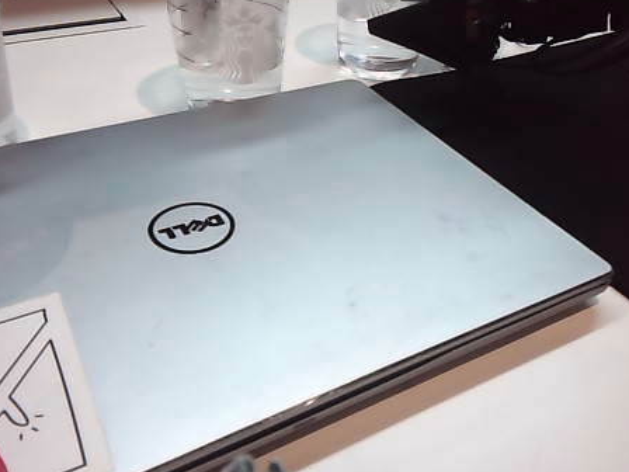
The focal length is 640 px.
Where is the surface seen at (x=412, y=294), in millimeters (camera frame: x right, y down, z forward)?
(42, 25, 276)

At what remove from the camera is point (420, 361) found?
0.251 meters

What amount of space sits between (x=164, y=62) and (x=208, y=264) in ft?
0.902

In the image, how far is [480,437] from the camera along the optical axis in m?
0.241

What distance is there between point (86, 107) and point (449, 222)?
0.884ft

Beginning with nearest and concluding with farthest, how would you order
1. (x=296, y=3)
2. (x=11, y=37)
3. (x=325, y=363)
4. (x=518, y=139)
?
1. (x=325, y=363)
2. (x=518, y=139)
3. (x=11, y=37)
4. (x=296, y=3)

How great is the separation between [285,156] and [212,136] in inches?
1.92

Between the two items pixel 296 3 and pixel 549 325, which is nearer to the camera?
pixel 549 325

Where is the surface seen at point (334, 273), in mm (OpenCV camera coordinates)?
(9, 17, 286)

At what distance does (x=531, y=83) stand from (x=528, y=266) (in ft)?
0.799

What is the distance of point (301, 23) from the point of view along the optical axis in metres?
0.589

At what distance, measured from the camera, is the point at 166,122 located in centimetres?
39.0

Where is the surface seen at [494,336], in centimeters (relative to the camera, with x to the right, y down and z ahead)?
(7.7, 4.3, 27.0)

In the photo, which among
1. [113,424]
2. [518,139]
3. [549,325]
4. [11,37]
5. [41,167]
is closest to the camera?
[113,424]

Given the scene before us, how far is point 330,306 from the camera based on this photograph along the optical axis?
0.881ft

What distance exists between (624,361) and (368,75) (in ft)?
0.994

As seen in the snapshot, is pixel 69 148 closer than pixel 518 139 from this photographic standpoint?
Yes

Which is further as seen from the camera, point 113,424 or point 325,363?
point 325,363

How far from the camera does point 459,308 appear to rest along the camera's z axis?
0.270 meters

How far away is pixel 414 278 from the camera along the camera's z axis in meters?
0.284

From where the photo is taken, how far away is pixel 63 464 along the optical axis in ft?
0.682

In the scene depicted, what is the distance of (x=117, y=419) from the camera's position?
222mm

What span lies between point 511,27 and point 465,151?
108mm
